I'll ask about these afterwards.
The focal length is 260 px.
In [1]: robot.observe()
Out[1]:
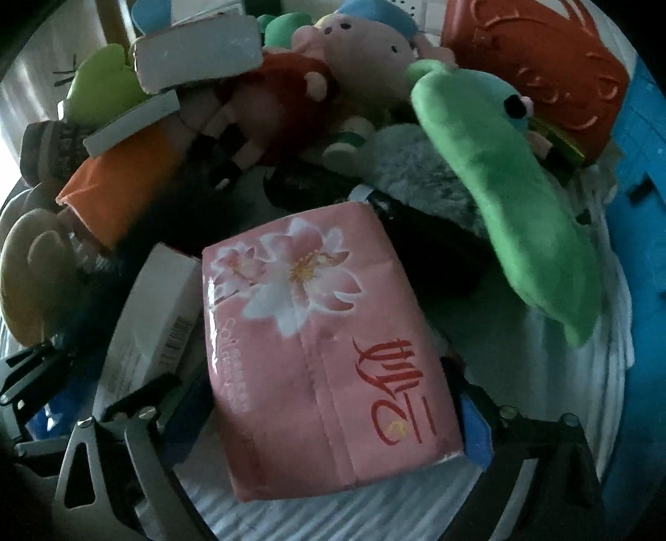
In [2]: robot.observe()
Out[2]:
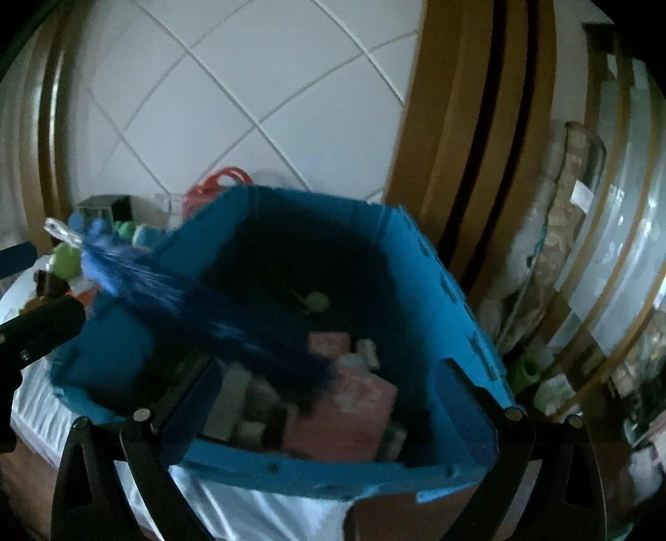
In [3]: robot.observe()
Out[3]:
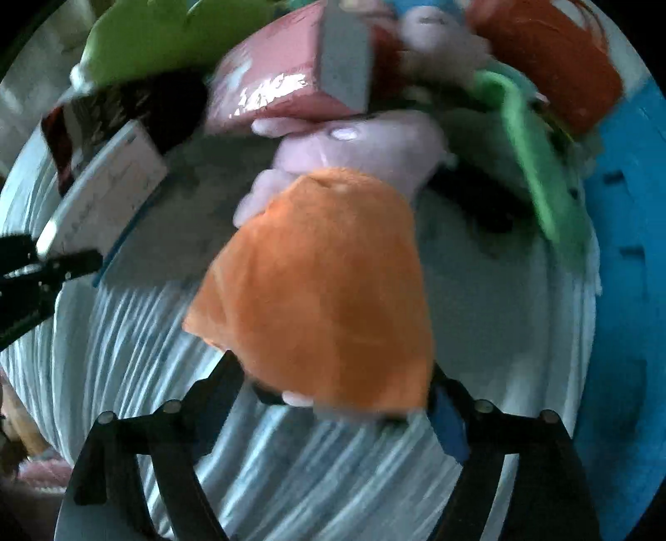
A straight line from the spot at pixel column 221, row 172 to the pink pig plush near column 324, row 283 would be 16.4 cm long.
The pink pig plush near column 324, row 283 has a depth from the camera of 9.2 cm.
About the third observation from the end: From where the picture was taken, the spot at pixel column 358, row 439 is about 7.4 cm away.
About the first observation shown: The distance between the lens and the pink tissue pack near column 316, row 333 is 9.2 cm.
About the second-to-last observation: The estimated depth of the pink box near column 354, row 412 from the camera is 23.5 cm.
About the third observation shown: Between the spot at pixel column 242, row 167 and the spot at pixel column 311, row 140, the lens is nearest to the spot at pixel column 311, row 140.
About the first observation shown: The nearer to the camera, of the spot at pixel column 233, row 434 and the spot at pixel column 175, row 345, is the spot at pixel column 233, row 434.
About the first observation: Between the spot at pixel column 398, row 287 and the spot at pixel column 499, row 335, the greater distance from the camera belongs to the spot at pixel column 499, row 335.
